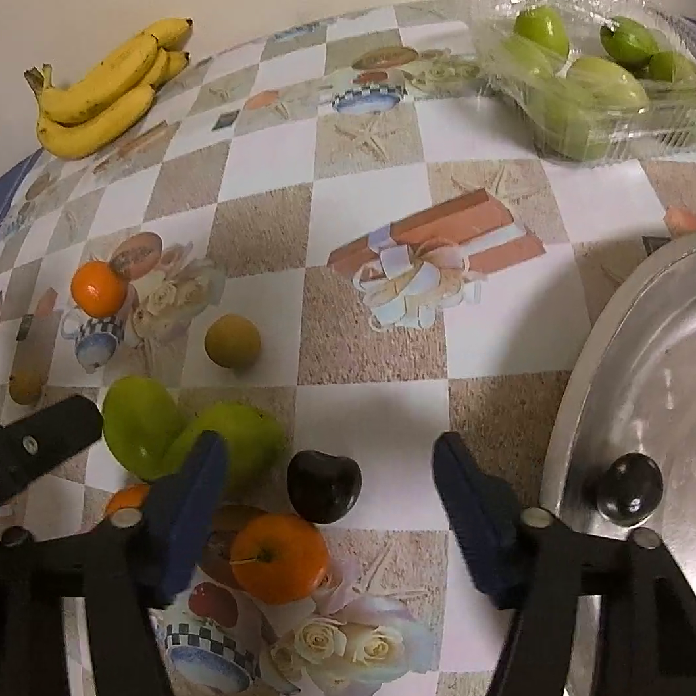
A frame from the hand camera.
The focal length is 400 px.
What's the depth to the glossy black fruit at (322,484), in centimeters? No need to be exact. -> Somewhere near 14 cm.
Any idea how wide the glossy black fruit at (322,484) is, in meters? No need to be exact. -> I'd estimate 0.03 m.
